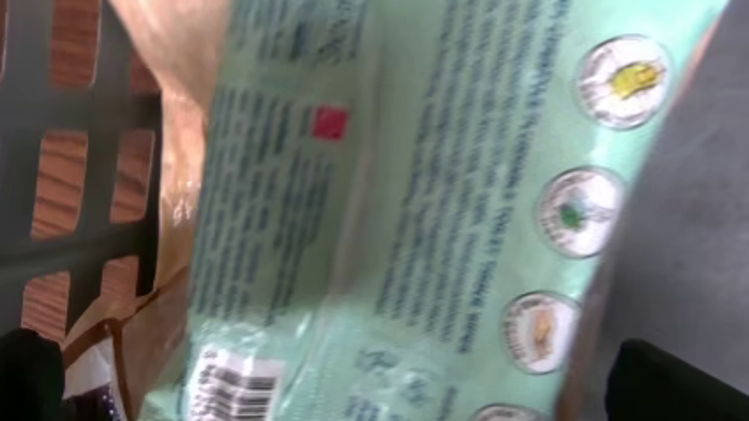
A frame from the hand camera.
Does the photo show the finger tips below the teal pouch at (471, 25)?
yes
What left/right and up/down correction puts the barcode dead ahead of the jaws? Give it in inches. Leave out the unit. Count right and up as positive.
[-0.6, -0.4]
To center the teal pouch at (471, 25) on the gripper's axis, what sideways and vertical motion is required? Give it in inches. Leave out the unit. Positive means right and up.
[+0.9, +2.1]
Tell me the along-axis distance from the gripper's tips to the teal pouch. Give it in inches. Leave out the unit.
0.6
